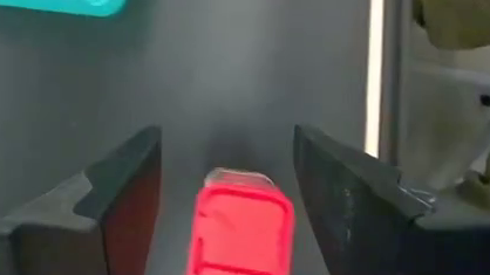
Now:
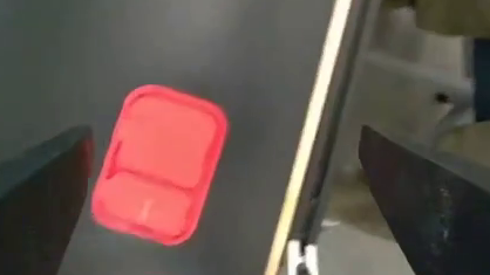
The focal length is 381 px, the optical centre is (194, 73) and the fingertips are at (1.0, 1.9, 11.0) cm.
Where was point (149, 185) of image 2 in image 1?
out of view
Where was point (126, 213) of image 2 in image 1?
out of view
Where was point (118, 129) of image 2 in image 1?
[197, 226]
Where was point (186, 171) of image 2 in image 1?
[265, 259]
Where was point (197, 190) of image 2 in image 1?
out of view
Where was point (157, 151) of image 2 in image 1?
[236, 245]
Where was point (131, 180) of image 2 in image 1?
[218, 274]
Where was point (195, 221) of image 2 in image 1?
out of view
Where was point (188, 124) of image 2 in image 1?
[258, 215]
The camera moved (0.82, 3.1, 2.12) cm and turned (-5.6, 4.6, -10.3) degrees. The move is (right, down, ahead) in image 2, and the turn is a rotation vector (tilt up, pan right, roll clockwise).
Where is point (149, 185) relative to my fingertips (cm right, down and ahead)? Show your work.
In image 1: out of view, so can't triangulate
Depth by eye ≈ 16.9 cm
Right of the camera = (x - centre x) * depth / focal length = (149 - 194) * 16.9 / 381 = -2.0 cm
Down from the camera = (y - centre y) * depth / focal length = (185 - 73) * 16.9 / 381 = 5.0 cm
Offset = (right, down, depth) - fingertips = (-2.0, 5.0, 16.9) - (1.0, 1.9, 11.0) = (-3.0, 3.1, 5.9) cm
Would the fingertips close on that exact spot? no
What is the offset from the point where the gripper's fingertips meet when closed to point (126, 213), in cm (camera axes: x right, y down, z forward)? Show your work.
In image 1: out of view, so can't triangulate
Depth by eye ≈ 16.9 cm
Right of the camera = (x - centre x) * depth / focal length = (126 - 194) * 16.9 / 381 = -3.0 cm
Down from the camera = (y - centre y) * depth / focal length = (213 - 73) * 16.9 / 381 = 6.2 cm
Offset = (right, down, depth) - fingertips = (-3.0, 6.2, 16.9) - (1.0, 1.9, 11.0) = (-4.0, 4.3, 5.9) cm
Would the fingertips close on that exact spot? no
